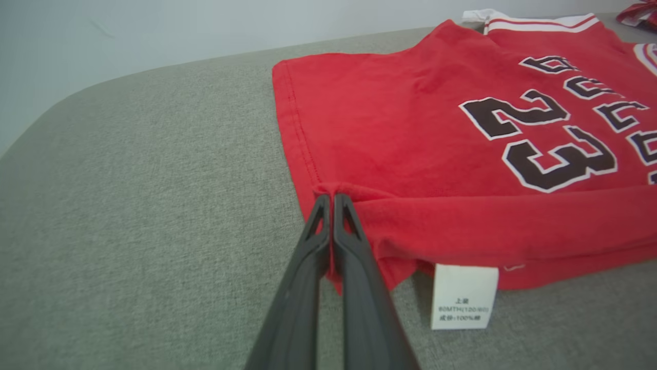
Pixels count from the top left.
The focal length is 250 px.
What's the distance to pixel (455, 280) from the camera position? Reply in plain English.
10.6 cm from the camera.
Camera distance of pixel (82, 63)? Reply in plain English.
40.3 cm or so.
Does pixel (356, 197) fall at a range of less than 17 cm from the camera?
Yep.
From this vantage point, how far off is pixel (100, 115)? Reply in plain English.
The depth is 23.7 cm.
